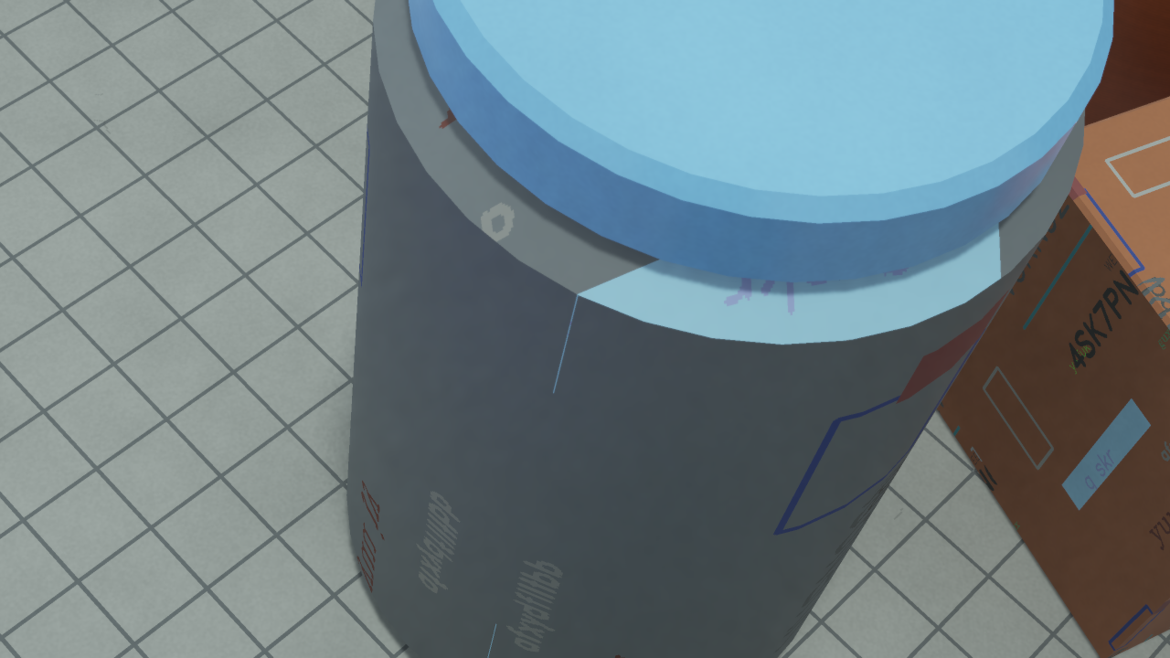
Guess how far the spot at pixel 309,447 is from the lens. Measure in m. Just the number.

0.327

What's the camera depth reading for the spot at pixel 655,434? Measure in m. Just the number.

0.212

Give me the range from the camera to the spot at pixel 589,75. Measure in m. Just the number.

0.184

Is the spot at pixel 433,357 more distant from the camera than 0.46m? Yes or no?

No.

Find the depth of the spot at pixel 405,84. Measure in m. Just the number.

0.203

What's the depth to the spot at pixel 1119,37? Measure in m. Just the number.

0.365

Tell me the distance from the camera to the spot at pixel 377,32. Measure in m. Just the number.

0.209

